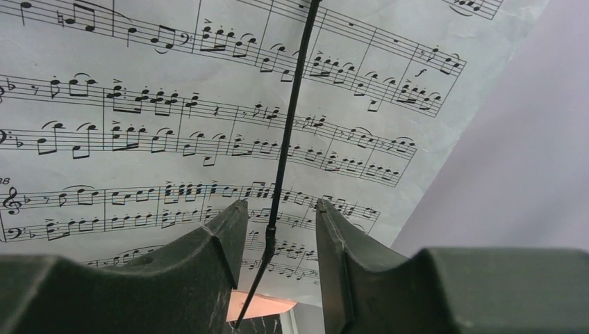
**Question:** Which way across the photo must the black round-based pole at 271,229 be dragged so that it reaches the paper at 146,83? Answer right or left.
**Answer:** left

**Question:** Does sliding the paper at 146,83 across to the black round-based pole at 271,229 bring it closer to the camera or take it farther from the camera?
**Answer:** farther

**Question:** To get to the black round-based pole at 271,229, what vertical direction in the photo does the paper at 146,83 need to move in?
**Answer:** down

